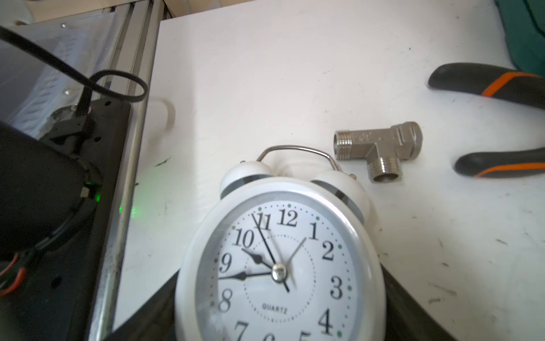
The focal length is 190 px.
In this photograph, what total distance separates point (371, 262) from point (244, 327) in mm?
47

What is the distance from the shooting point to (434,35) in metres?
0.201

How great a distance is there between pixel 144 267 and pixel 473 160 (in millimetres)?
222

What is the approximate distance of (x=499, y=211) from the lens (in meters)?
0.119

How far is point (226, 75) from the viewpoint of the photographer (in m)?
0.201

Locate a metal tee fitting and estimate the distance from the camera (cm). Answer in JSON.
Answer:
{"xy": [381, 148], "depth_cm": 12.9}

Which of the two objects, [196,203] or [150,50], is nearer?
[196,203]

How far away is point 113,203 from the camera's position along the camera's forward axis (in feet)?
0.463

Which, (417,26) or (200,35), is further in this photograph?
(200,35)

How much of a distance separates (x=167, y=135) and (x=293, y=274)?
0.518 ft

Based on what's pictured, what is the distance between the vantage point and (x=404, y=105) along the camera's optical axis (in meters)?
0.162

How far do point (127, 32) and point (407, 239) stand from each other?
14.76 inches

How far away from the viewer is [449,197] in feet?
0.410

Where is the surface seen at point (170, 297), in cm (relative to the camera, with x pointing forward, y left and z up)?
(6.5, 3.6, -4.1)

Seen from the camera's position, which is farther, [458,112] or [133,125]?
[133,125]

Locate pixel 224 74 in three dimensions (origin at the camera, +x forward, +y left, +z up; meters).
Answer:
(0.202, 0.055, 0.092)

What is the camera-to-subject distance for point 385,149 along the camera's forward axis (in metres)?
0.128

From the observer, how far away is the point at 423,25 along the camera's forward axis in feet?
0.690
